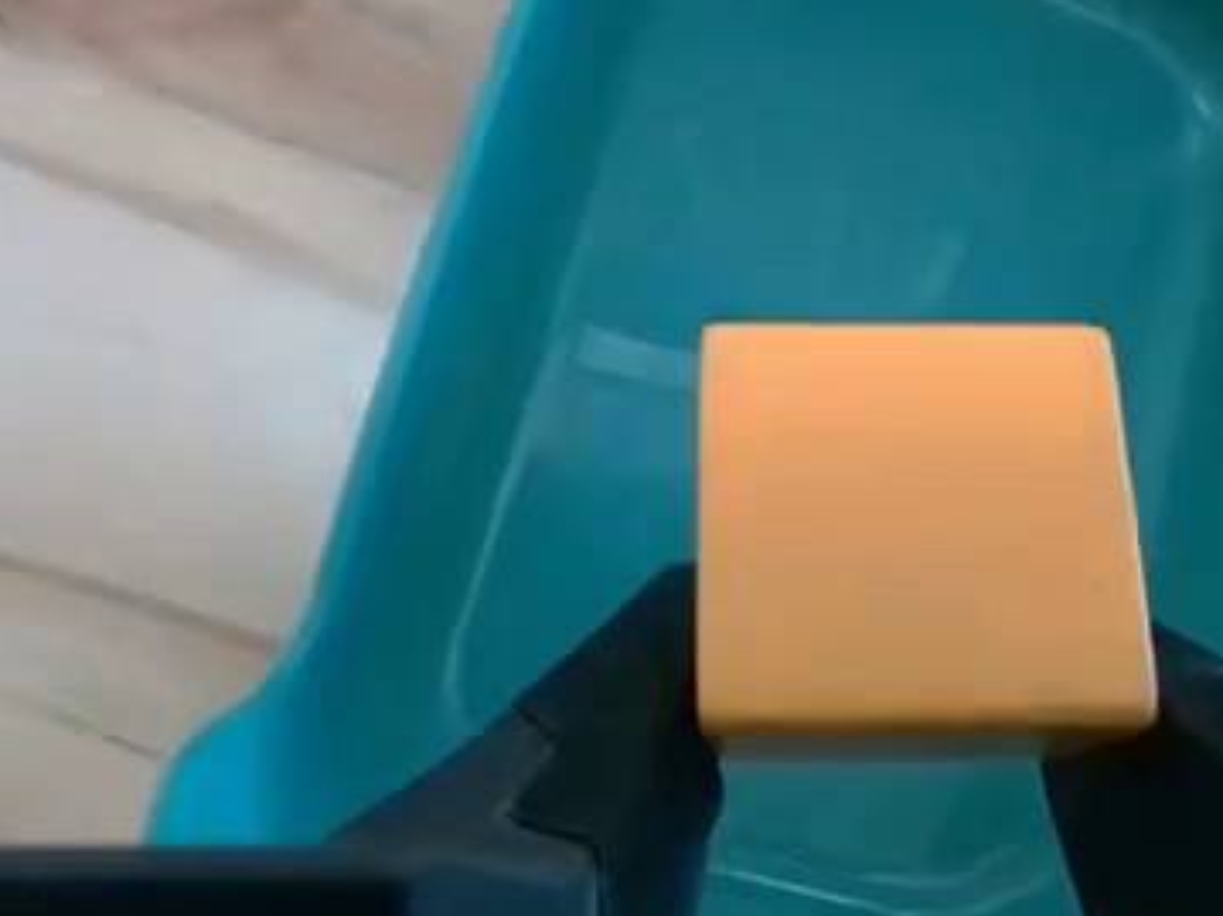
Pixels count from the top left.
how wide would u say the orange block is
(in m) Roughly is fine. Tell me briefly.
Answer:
Just about 0.03 m.
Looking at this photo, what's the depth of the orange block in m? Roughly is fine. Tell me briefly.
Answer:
Around 0.08 m.
